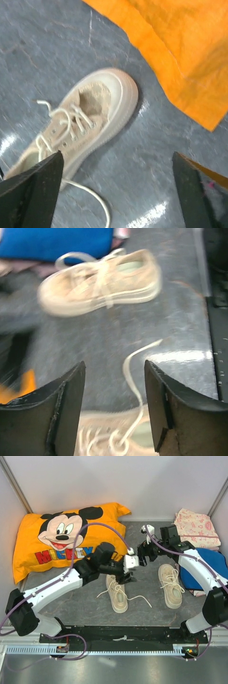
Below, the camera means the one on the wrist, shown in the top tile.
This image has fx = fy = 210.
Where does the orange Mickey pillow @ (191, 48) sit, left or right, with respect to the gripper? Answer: right
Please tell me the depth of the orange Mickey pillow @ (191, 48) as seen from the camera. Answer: about 10.4 inches
